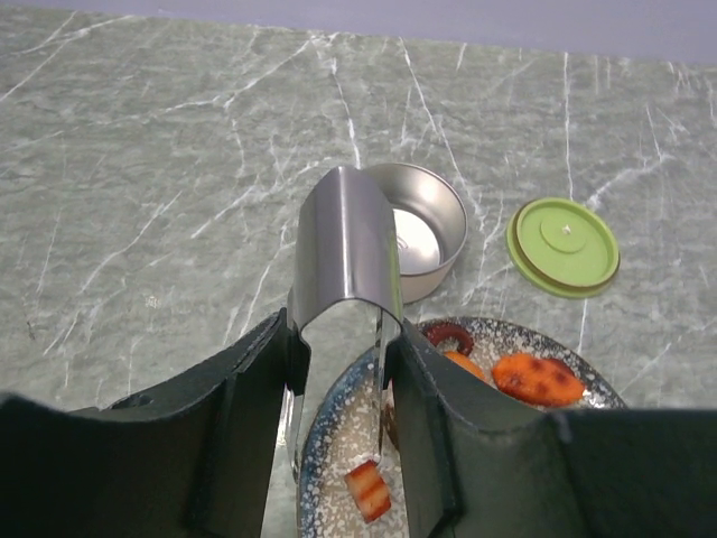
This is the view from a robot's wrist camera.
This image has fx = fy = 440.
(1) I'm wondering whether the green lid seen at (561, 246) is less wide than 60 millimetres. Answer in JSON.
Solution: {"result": false}
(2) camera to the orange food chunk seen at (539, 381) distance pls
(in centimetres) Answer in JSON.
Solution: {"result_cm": 34.6}
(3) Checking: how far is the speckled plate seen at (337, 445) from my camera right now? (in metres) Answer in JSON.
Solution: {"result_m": 0.322}
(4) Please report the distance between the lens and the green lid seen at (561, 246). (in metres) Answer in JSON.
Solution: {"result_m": 0.434}
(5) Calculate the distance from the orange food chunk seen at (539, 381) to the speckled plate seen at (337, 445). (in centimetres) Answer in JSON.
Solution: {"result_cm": 16.6}
